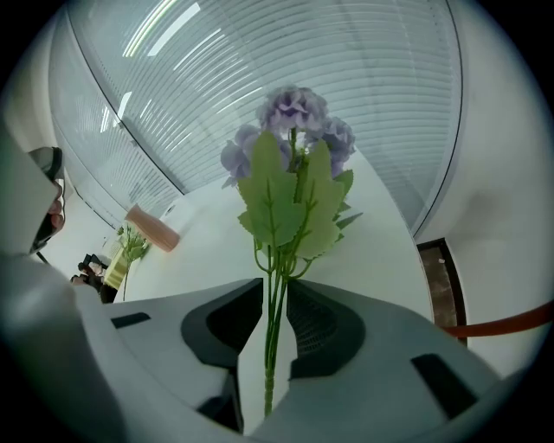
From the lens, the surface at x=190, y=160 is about 43 centimeters away.
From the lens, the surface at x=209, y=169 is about 45 centimeters away.
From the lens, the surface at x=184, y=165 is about 45 centimeters away.
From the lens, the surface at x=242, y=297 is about 7 centimeters away.
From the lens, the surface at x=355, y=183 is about 19 centimeters away.
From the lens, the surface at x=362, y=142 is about 29 centimeters away.
